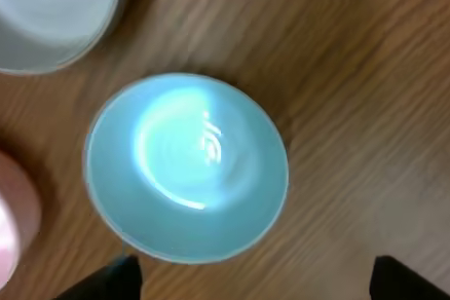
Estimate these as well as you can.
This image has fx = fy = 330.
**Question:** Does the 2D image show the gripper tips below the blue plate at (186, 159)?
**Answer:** Yes.

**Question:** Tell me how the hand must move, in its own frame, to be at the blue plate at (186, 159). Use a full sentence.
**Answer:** The fingertips will meet the blue plate at (186, 159) after a gripper-frame move of 49 mm to the left, 37 mm down and 151 mm forward.

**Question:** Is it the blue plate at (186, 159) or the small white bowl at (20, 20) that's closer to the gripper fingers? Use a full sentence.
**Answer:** Between the blue plate at (186, 159) and the small white bowl at (20, 20), the end effector is closest to the blue plate.

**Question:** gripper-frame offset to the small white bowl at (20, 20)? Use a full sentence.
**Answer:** The hand-frame displacement from the fingertips to the small white bowl at (20, 20) is 156 mm to the left, 60 mm up and 165 mm forward.

